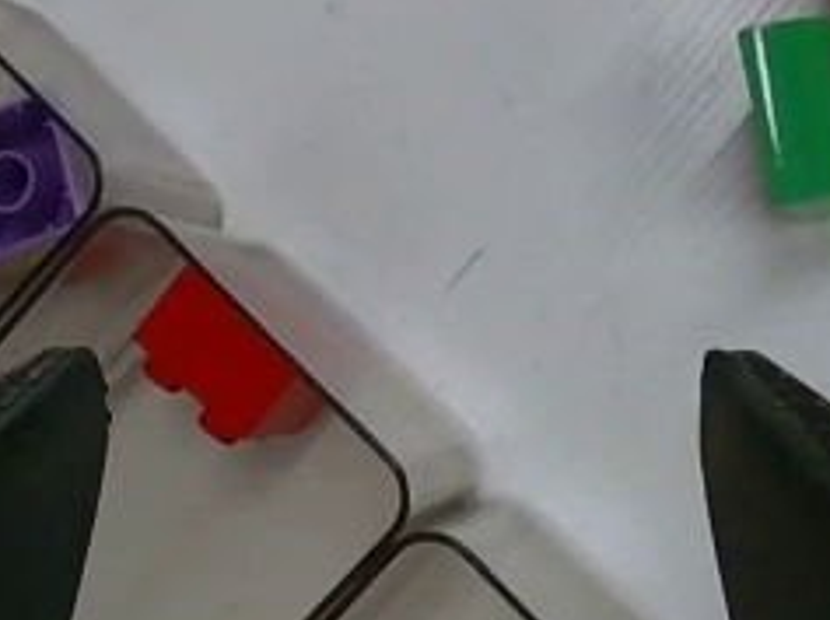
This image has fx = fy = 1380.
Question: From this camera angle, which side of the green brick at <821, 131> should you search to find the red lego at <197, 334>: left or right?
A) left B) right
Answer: A

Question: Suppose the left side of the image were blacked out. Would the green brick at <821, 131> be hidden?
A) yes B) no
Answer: B

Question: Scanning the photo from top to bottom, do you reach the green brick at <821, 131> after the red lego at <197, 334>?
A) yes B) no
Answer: B

